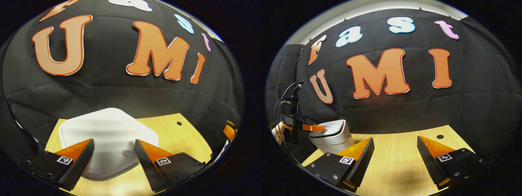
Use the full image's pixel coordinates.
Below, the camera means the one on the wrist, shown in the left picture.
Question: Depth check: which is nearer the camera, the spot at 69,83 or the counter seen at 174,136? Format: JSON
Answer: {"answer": "spot at 69,83"}

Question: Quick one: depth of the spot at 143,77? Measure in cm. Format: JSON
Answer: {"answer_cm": 47}

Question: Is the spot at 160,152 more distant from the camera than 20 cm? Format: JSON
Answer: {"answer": false}

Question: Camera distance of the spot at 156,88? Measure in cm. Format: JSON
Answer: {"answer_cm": 55}

